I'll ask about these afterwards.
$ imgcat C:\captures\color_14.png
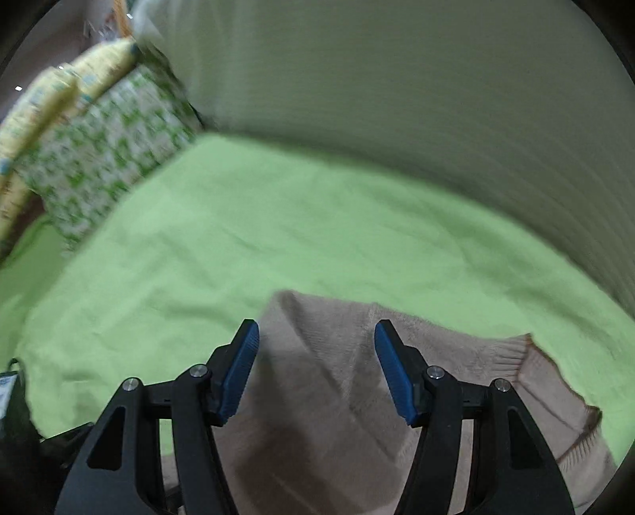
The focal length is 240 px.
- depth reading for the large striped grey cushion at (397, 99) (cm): 13.8
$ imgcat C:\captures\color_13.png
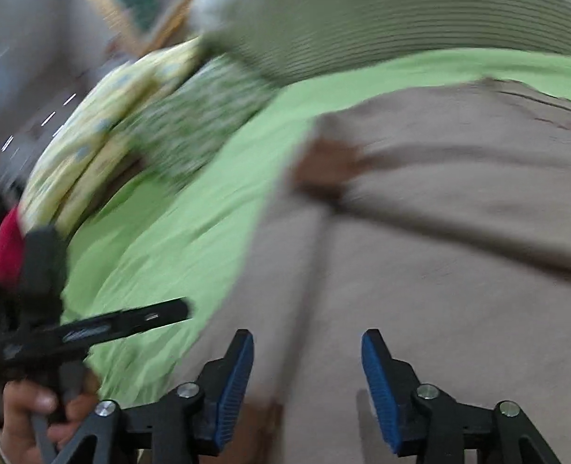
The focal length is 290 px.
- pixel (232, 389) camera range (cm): 8.1
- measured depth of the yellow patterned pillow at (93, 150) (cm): 51.3
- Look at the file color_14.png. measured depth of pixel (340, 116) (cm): 17.6
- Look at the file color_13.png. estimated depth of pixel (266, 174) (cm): 40.9
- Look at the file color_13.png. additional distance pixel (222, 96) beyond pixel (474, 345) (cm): 46.1
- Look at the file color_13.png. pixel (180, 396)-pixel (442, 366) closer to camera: pixel (180, 396)
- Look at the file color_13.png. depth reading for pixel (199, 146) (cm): 59.5
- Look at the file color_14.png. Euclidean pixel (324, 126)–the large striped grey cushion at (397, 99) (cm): 7.4
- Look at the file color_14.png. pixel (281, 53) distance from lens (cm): 15.0
